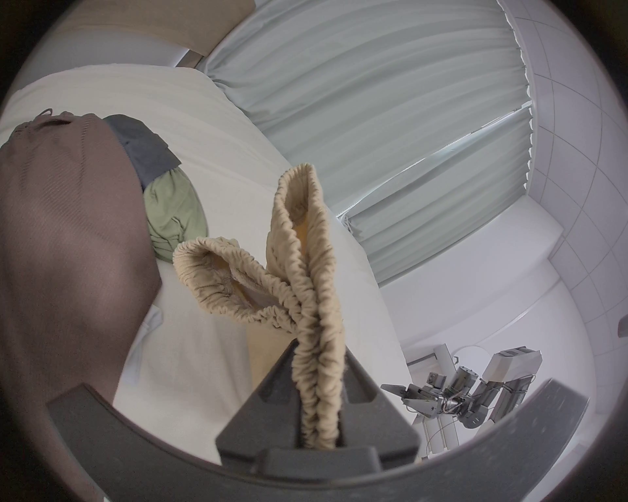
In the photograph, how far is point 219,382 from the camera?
15.3cm

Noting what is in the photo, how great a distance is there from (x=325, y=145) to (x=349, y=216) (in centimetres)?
63.1

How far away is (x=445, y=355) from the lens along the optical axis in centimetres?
160.6

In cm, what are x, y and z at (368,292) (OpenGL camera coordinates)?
(31.9, -24.0, -95.5)

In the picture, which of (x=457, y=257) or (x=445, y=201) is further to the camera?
(x=457, y=257)

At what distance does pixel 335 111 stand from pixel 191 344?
1.196m

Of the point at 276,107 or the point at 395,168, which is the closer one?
the point at 276,107

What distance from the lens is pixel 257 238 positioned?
0.357 m

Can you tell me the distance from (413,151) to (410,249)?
110.9 cm

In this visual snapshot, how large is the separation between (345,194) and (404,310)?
5.283 ft

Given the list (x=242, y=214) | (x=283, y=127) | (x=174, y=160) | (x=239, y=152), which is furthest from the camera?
(x=283, y=127)

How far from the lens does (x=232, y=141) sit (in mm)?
467

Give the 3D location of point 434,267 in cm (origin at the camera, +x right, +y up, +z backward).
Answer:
(153.3, -20.0, -187.9)

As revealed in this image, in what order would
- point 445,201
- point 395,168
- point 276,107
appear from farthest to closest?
point 445,201
point 395,168
point 276,107

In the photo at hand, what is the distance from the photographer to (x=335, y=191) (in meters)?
1.242

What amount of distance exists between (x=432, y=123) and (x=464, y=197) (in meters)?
0.896

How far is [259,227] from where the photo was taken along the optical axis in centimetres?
38.0

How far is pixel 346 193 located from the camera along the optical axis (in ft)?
4.147

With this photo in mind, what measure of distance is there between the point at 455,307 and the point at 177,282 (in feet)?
7.905

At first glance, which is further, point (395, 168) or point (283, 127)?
point (395, 168)

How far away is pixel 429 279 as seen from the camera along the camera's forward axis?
1860mm

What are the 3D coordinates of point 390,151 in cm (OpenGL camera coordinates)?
(53.5, 70.5, -102.4)

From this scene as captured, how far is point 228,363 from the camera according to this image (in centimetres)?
17.6
